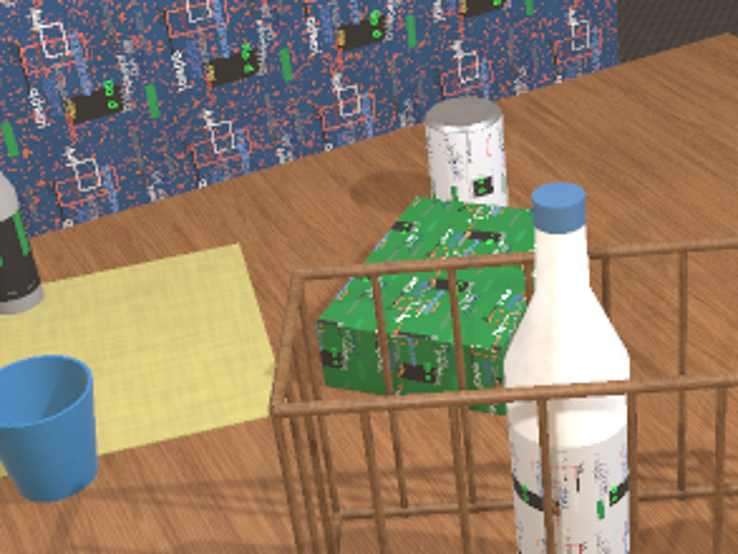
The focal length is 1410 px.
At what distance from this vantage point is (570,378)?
0.818 m

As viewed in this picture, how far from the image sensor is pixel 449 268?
912 millimetres

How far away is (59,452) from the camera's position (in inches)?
41.76

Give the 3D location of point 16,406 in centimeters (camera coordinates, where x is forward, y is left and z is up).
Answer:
(111.6, 27.6, -10.2)

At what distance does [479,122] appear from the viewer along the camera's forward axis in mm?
1325

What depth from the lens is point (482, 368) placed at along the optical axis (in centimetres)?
110.0

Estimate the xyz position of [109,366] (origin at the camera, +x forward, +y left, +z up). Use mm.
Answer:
(1241, 226, -78)

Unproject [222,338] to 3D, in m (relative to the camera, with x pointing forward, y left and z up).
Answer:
(1.258, 0.129, -0.055)

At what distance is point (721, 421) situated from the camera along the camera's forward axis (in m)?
0.787

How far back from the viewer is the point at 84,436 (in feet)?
3.525

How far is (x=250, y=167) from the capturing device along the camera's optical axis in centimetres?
184.1

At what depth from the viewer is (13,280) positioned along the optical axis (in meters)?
1.318
